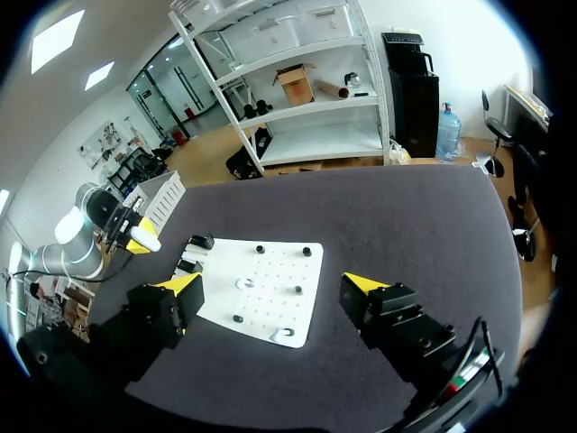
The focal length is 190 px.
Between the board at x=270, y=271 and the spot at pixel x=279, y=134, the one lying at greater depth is the spot at pixel x=279, y=134.
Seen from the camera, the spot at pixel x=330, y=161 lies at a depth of 160.1 cm.
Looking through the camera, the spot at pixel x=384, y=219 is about 27.5 cm away.
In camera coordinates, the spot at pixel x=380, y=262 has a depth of 23.4 cm.
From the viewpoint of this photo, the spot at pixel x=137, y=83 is 294.1 cm away.
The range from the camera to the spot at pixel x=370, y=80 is 118.3 cm.
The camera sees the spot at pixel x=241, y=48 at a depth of 121.1 cm.
